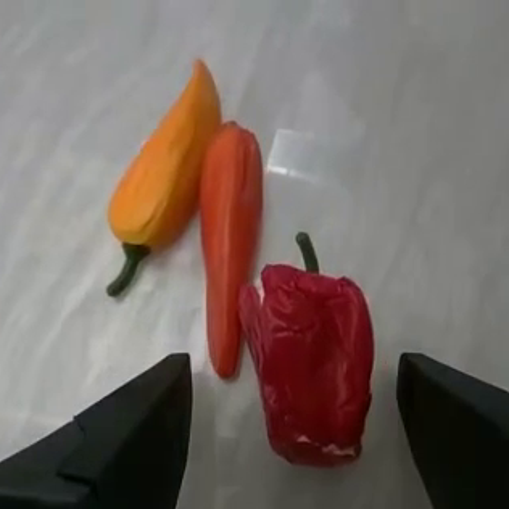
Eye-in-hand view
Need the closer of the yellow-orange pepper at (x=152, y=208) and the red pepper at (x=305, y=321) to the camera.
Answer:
The red pepper is in front.
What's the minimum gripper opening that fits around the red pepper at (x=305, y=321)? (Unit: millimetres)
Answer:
My estimate is 21 mm.
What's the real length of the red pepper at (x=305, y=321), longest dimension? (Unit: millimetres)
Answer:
Estimated 36 mm.
